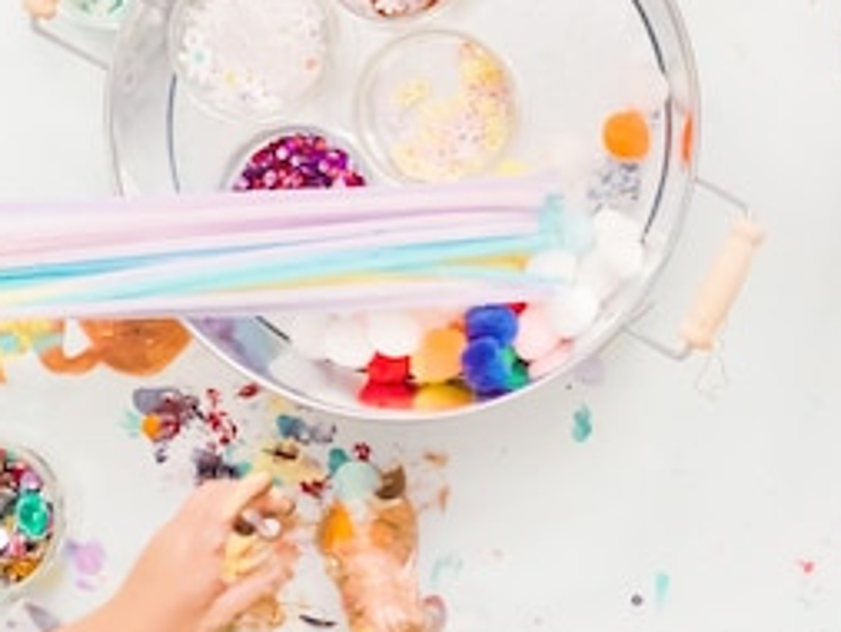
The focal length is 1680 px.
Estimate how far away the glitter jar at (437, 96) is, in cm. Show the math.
Opposite edges: (356, 108), (517, 108)
True size ~ 10.4 cm
Size in the image = 517 - 356 = 161 px
Depth = focal length * true size / size in the image = 1680 * 10.4 / 161 = 108.5 cm
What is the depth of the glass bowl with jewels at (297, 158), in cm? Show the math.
Opposite edges: (227, 174), (364, 171)
True size ~ 8.7 cm
Size in the image = sqrt((364 - 227)**2 + (174 - 171)**2) = 137 px
Depth = focal length * true size / size in the image = 1680 * 8.7 / 137 = 106.7 cm
